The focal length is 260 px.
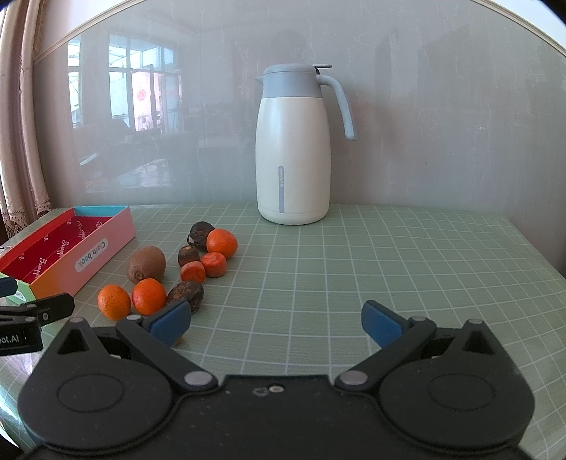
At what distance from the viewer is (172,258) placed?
37.7 cm

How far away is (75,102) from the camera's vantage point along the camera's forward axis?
52.4cm

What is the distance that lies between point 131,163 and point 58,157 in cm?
34.4

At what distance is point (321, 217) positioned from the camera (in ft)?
1.528

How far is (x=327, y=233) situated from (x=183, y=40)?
52.8 cm

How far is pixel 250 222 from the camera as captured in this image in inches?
18.85

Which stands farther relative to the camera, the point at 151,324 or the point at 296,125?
the point at 296,125

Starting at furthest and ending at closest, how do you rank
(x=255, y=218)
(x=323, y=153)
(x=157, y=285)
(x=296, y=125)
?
(x=255, y=218) → (x=323, y=153) → (x=296, y=125) → (x=157, y=285)

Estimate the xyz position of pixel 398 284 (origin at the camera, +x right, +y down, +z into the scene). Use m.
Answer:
(0.154, 0.055, 0.305)

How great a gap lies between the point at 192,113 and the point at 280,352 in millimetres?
522

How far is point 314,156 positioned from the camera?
40.7cm

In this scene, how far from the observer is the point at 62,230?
1.333 feet

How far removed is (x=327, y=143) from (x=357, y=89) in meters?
0.165

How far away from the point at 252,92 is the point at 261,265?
36.7 cm

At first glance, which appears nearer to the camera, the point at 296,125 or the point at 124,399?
the point at 124,399

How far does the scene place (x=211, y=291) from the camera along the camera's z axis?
12.14 inches

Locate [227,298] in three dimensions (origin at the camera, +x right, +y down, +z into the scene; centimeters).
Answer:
(-5.6, 6.6, 29.7)

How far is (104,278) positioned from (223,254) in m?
0.189

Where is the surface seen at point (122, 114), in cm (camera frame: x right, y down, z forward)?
(-39.2, -32.2, 53.5)

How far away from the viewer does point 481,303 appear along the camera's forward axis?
0.824 feet

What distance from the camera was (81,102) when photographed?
525mm

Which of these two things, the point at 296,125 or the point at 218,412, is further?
the point at 296,125

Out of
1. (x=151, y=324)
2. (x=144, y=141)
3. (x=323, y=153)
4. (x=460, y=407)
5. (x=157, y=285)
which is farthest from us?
(x=144, y=141)
